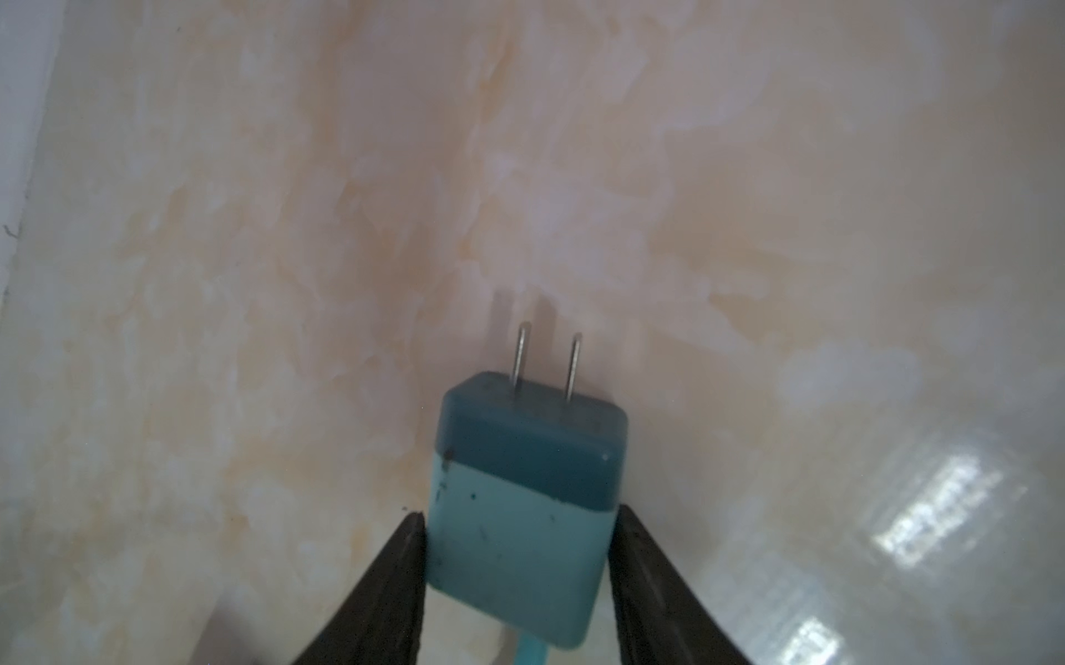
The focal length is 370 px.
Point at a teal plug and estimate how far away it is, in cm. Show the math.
Position in the image: (530, 444)
Edges: (433, 467), (618, 497)
Apparent size = sqrt((618 - 433)**2 + (497 - 467)**2) = 187 px
Real size ~ 4.0 cm
Depth = focal length * real size / apparent size = 370 * 4.0 / 187 = 7.9 cm
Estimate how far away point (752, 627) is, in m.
0.090
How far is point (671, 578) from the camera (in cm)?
6.9
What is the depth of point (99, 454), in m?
0.169
